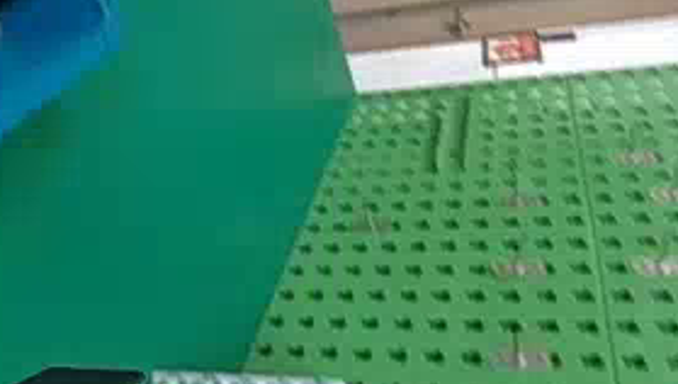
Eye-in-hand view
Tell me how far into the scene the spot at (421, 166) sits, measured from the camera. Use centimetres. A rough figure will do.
around 101cm
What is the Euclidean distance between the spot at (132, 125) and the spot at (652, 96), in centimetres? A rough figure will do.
around 94cm
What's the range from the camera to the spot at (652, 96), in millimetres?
around 978mm
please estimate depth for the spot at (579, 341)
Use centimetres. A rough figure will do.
around 64cm
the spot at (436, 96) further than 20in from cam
yes
